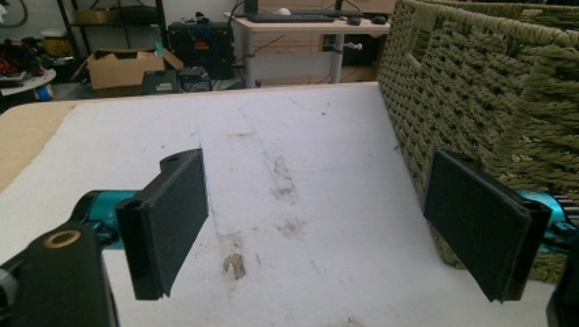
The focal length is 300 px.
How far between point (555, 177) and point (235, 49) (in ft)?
9.614

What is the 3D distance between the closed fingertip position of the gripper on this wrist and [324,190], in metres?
0.112

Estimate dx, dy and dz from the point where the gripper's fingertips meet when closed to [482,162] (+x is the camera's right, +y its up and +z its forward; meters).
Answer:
(0.080, 0.008, 0.024)

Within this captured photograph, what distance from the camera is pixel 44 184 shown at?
0.216 metres

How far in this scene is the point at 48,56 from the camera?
7.693ft

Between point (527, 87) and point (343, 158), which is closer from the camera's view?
point (527, 87)

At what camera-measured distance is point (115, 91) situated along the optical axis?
2102 millimetres

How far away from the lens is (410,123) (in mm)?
264

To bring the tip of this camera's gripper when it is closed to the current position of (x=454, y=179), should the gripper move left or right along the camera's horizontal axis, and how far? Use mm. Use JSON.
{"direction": "right", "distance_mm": 41}

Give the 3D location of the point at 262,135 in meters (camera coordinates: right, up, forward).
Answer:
(-0.027, 0.028, 0.296)

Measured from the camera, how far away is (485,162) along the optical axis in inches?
5.36

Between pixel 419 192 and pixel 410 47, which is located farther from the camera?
pixel 410 47

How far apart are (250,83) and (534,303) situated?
5.833ft

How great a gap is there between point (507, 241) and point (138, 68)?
7.873ft

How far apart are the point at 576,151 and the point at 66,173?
31.3 centimetres

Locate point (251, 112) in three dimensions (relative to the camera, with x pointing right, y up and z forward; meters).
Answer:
(-0.044, 0.060, 0.346)

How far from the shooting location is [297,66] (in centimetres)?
190.0

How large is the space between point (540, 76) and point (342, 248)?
0.124 metres

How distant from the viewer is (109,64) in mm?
2013

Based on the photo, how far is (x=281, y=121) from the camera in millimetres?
325

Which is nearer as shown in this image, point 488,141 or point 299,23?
point 488,141

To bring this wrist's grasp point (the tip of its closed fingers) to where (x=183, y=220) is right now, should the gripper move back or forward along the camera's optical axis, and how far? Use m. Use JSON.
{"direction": "back", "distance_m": 0.030}

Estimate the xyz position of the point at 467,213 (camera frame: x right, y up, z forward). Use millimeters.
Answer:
(51, -14, 84)

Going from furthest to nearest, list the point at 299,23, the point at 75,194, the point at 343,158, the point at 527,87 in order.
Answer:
the point at 299,23, the point at 343,158, the point at 75,194, the point at 527,87

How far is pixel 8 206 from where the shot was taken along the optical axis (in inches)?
7.67

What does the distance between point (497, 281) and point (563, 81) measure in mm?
94

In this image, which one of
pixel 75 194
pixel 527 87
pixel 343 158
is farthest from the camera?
pixel 343 158
